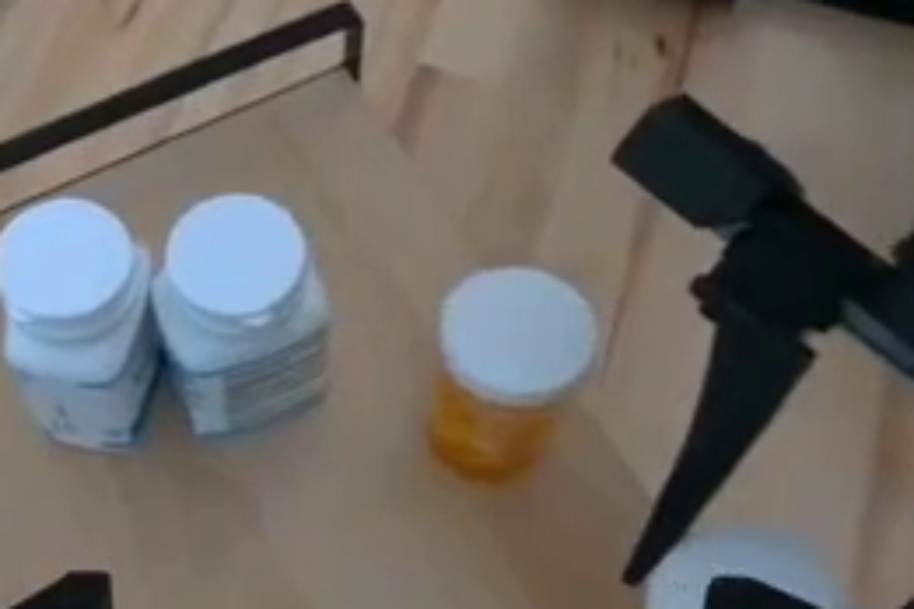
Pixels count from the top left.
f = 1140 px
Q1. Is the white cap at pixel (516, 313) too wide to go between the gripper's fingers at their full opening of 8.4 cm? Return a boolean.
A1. false

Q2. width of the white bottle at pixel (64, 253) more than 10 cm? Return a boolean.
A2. false

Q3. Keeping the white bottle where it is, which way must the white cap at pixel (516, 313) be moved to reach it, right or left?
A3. left

